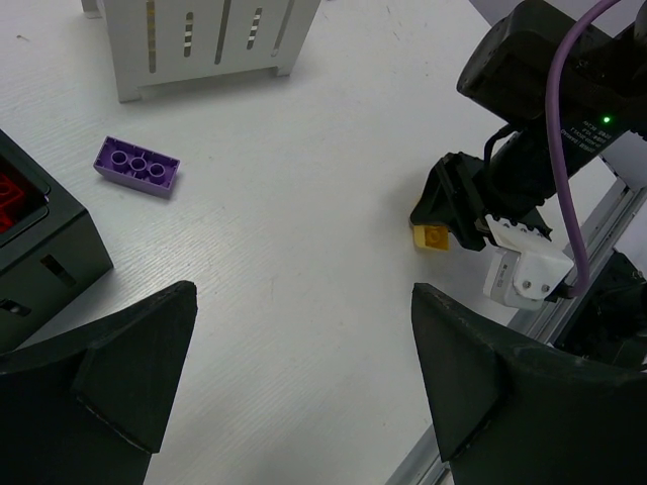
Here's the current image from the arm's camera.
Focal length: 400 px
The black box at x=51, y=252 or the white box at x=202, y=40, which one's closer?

The black box

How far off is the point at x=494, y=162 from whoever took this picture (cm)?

33.5 cm

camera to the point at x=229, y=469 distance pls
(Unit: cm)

31.8 cm

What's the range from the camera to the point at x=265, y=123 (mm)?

426 mm

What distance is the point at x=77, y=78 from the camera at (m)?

0.370 m

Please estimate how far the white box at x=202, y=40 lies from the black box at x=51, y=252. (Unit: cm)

23.1 cm

